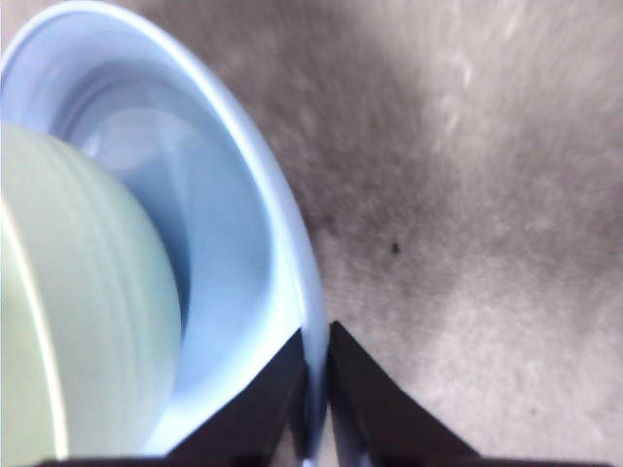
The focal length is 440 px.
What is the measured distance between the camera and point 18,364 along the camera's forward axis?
17.8 centimetres

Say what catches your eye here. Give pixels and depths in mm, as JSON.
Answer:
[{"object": "plate", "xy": [224, 242], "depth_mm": 144}, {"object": "bowl", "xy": [78, 320], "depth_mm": 102}]

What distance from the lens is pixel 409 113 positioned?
0.140 m

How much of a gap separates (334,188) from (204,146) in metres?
0.046

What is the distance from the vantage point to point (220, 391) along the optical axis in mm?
153

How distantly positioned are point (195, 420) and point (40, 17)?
0.480 feet

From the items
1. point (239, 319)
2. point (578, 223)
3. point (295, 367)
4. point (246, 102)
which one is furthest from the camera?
point (246, 102)

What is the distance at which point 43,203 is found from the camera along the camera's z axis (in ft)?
0.349

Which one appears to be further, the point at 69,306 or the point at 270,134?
the point at 270,134

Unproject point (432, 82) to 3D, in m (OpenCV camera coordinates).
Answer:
(0.035, -0.046, 0.135)

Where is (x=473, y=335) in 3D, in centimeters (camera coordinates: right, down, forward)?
(4.9, 3.3, 14.0)

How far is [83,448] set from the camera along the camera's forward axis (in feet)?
0.330

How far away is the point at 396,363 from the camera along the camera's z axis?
15.3 cm

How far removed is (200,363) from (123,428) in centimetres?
4.4

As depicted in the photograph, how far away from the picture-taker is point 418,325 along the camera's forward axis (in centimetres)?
14.8

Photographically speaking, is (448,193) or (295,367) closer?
(295,367)

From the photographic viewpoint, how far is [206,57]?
0.172 metres

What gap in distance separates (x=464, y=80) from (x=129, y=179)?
12.1cm
